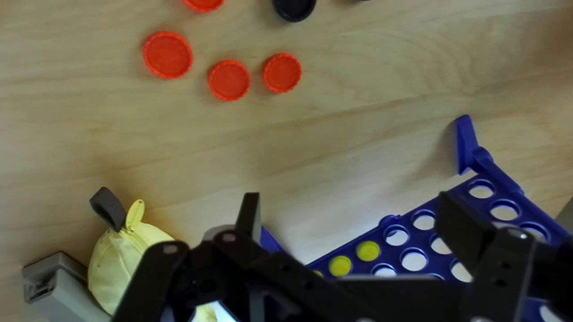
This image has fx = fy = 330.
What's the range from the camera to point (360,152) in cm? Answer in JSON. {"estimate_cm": 35.2}
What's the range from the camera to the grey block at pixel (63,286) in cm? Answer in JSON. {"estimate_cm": 29.4}
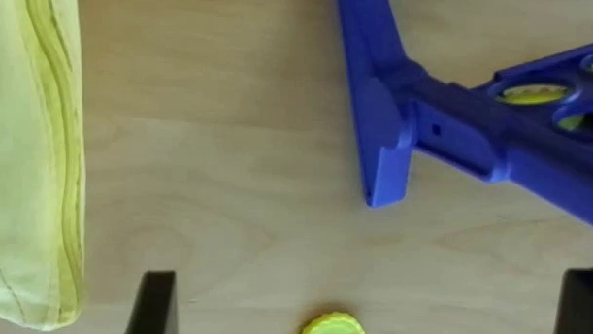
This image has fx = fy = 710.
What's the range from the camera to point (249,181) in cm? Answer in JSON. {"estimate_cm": 28.1}
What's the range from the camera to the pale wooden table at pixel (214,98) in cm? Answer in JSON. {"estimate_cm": 26.4}
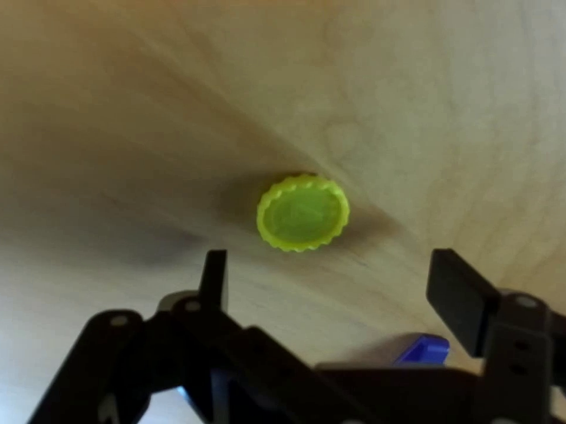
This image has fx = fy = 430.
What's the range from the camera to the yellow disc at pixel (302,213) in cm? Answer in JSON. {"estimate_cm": 15.1}
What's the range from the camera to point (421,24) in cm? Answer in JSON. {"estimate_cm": 11.7}
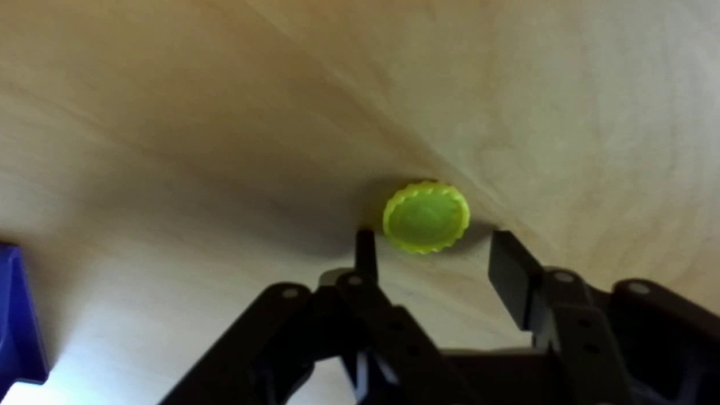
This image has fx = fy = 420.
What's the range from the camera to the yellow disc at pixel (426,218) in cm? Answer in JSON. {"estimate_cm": 15.5}
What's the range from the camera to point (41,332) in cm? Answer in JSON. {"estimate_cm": 20.0}
